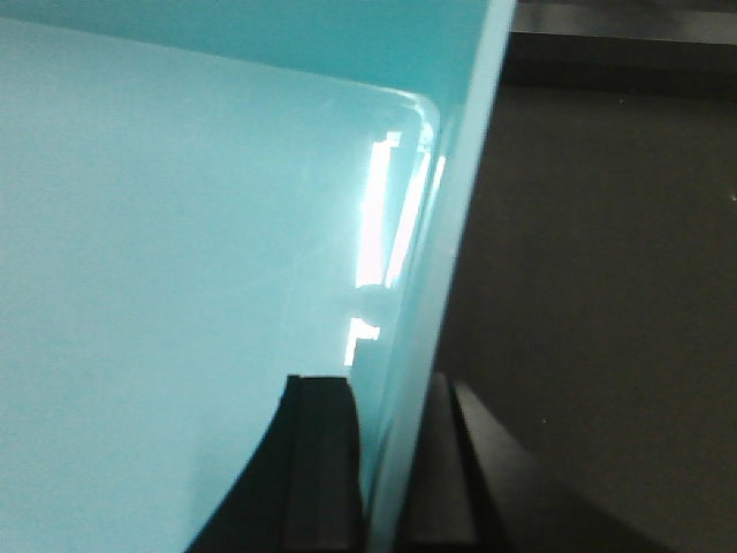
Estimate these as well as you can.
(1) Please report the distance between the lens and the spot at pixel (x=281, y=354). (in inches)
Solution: 7.2
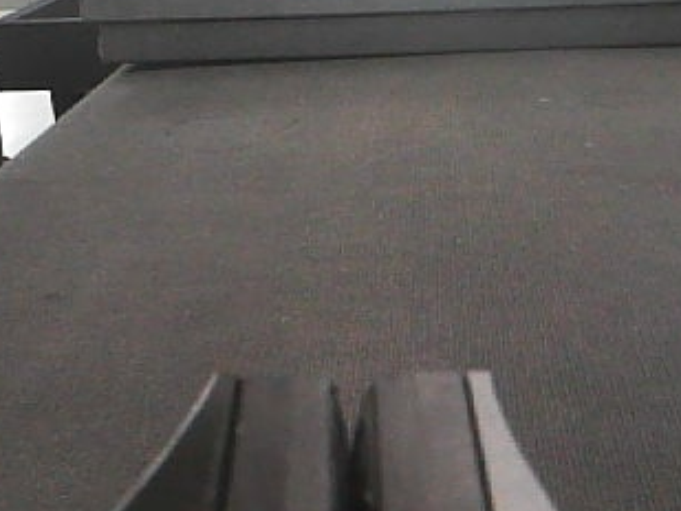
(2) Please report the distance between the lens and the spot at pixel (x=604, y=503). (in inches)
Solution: 14.6
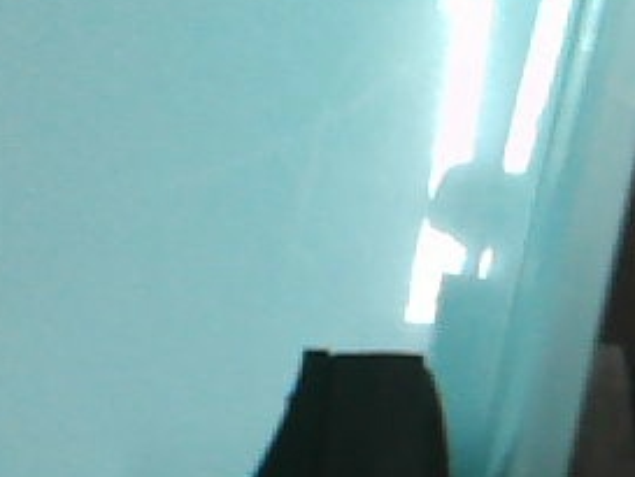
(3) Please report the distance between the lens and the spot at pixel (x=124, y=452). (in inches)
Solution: 7.7
